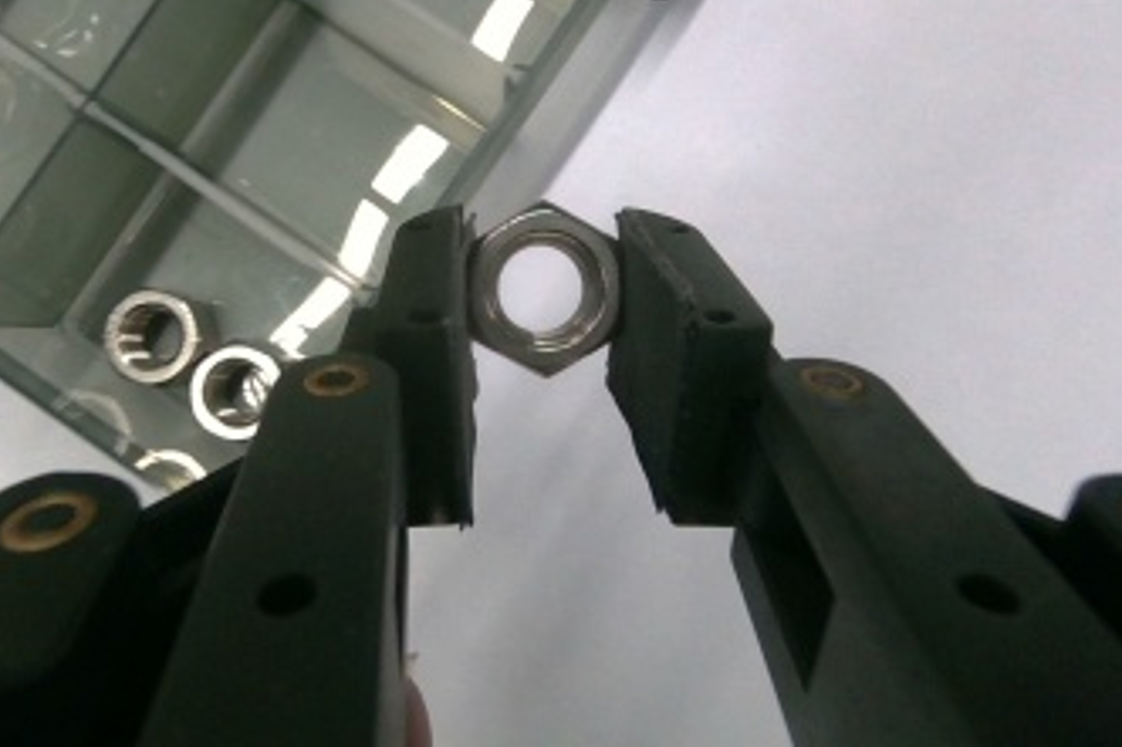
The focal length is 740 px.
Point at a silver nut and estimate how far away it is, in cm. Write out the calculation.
Pixel: (542, 228)
Edge pixels: (544, 204), (544, 373)
Size in the image = 373 − 204 = 169 px
Physical size ≈ 2.4 cm
Distance from the camera = focal length × physical size / size in the image = 740 × 2.4 / 169 = 10.5 cm
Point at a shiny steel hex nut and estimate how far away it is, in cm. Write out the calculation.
Pixel: (234, 380)
Edge pixels: (212, 430), (247, 349)
Size in the image = √((247 − 212)² + (430 − 349)²) = 88 px
Physical size ≈ 1.9 cm
Distance from the camera = focal length × physical size / size in the image = 740 × 1.9 / 88 = 16.0 cm
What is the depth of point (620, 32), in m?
0.174
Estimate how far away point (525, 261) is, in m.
0.173
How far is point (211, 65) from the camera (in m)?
0.163
